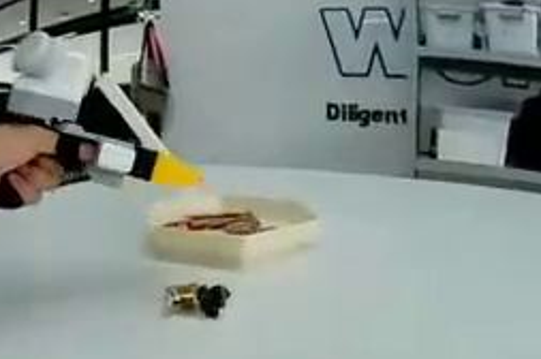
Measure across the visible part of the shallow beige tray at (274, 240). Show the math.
True size ≈ 17.9 cm
Edges: (150, 229), (317, 235)
Apparent size = √((317 − 150)² + (235 − 229)²) = 167 px
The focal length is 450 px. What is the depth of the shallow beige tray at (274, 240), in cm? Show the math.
Depth = focal length × true size ÷ apparent size = 450 × 17.9 ÷ 167 = 48.2 cm
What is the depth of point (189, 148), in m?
2.865
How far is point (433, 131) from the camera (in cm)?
210.2
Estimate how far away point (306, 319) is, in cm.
33.6
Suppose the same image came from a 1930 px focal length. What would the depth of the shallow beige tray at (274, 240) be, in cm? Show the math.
Depth = focal length × true size ÷ apparent size = 1930 × 17.9 ÷ 167 = 206.9 cm
